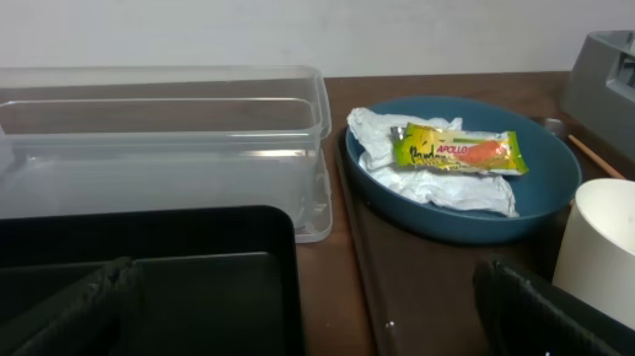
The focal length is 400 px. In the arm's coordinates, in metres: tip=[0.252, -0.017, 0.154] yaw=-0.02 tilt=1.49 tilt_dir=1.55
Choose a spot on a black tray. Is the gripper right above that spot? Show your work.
Black tray: pixel (213, 254)
Spot straight below the gripper: below the image
Gap right in the image: about -0.069 m
Gap up in the image: about 0.156 m
Image right, in the arm's axes = (cos(yaw), sin(yaw)) = (cos(-0.02), sin(-0.02)) = (1.000, -0.020)
Image up, in the arm's axes = (-sin(yaw), cos(yaw)) = (0.020, 1.000)
Move = gap right * image right + gap up * image up = -0.069 * (1.000, -0.020) + 0.156 * (0.020, 1.000) = (-0.066, 0.157) m
Goal = tip + move = (0.252, -0.017) + (-0.066, 0.157) = (0.186, 0.140) m
Length of the move = sqrt((-0.066)^2 + 0.157^2) = 0.170 m
Lined up (within 0.02 m)? 0.170 >= 0.02, so no
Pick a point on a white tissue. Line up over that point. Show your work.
White tissue: pixel (458, 192)
Spot straight below the gripper: below the image
Gap right in the image: about 0.144 m
Gap up in the image: about 0.225 m
Image right, in the arm's axes = (cos(yaw), sin(yaw)) = (cos(-0.02), sin(-0.02)) = (1.000, -0.020)
Image up, in the arm's axes = (-sin(yaw), cos(yaw)) = (0.020, 1.000)
Move = gap right * image right + gap up * image up = 0.144 * (1.000, -0.020) + 0.225 * (0.020, 1.000) = (0.148, 0.222) m
Goal = tip + move = (0.252, -0.017) + (0.148, 0.222) = (0.400, 0.205) m
Length of the move = sqrt(0.148^2 + 0.222^2) = 0.267 m
Lined up before moving (within 0.02 m)? 0.267 >= 0.02, so no
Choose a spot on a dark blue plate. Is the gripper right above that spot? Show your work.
Dark blue plate: pixel (545, 187)
Spot straight below the gripper: below the image
Gap right in the image: about 0.213 m
Gap up in the image: about 0.211 m
Image right, in the arm's axes = (cos(yaw), sin(yaw)) = (cos(-0.02), sin(-0.02)) = (1.000, -0.020)
Image up, in the arm's axes = (-sin(yaw), cos(yaw)) = (0.020, 1.000)
Move = gap right * image right + gap up * image up = 0.213 * (1.000, -0.020) + 0.211 * (0.020, 1.000) = (0.217, 0.207) m
Goal = tip + move = (0.252, -0.017) + (0.217, 0.207) = (0.469, 0.190) m
Length of the move = sqrt(0.217^2 + 0.207^2) = 0.300 m
Lined up (within 0.02 m)? 0.300 >= 0.02, so no
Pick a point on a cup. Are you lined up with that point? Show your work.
Cup: pixel (628, 254)
Spot straight below the gripper: below the image
Gap right in the image: about 0.171 m
Gap up in the image: about 0.082 m
Image right, in the arm's axes = (cos(yaw), sin(yaw)) = (cos(-0.02), sin(-0.02)) = (1.000, -0.020)
Image up, in the arm's axes = (-sin(yaw), cos(yaw)) = (0.020, 1.000)
Move = gap right * image right + gap up * image up = 0.171 * (1.000, -0.020) + 0.082 * (0.020, 1.000) = (0.173, 0.079) m
Goal = tip + move = (0.252, -0.017) + (0.173, 0.079) = (0.425, 0.062) m
Length of the move = sqrt(0.173^2 + 0.079^2) = 0.190 m
Lined up (within 0.02 m)? 0.190 >= 0.02, so no
